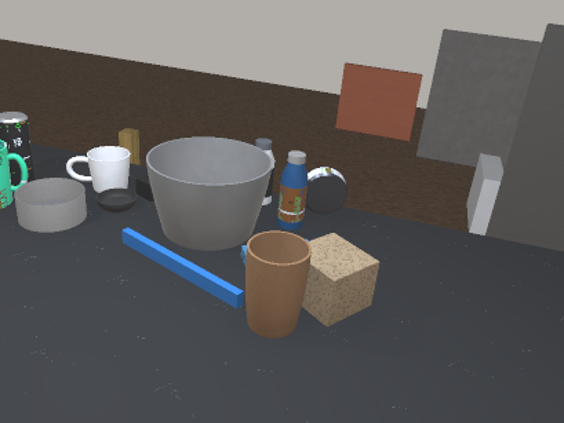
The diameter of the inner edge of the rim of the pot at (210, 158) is 19.6 centimetres.
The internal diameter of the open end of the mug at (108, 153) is 7.2 centimetres.
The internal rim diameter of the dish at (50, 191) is 10.5 centimetres.
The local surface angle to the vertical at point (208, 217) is 11°.
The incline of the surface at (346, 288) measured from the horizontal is 90°.
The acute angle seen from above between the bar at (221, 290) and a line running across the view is 38°.
